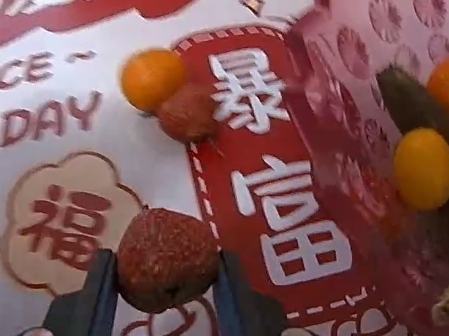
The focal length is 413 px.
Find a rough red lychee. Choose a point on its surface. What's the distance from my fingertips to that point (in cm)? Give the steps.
Where the fingertips would meet: pixel (167, 266), depth ≈ 12.9 cm
Rough red lychee: pixel (167, 260), depth ≈ 11.1 cm
Forward = object depth - fingertip depth = 11.1 - 12.9 = -1.8 cm
Right of the fingertips ≈ 0.0 cm
Down from the fingertips ≈ -0.7 cm
Distance = √(forward² + right² + down²) = √((-1.8)² + 0.0² + (-0.7)²) = 1.9 cm
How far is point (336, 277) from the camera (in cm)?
17.2
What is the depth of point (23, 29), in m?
0.327
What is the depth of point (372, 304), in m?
0.160
